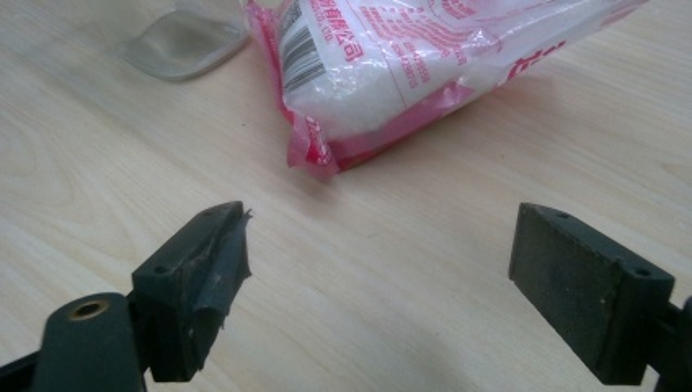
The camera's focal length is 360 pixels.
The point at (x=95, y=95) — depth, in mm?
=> 207 millimeters
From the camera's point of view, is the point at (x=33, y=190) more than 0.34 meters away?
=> No
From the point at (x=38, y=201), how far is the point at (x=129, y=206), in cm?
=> 4.4 centimeters
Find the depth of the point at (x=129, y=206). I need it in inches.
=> 6.5 inches
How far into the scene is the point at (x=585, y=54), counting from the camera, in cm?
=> 23.5 centimeters
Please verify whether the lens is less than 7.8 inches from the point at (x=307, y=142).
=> Yes
